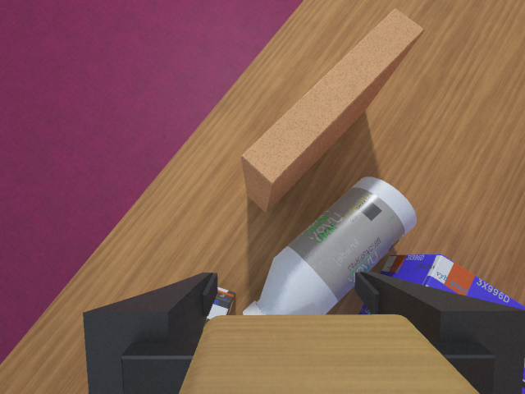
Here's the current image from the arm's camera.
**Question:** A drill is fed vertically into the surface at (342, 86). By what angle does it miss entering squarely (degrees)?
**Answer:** 0

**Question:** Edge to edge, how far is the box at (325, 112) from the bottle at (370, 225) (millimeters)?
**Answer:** 36

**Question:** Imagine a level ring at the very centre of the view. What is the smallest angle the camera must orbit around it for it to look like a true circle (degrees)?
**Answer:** 13

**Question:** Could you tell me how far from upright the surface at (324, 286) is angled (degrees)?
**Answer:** 73

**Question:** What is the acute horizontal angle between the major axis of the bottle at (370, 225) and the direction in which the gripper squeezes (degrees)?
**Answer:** 41

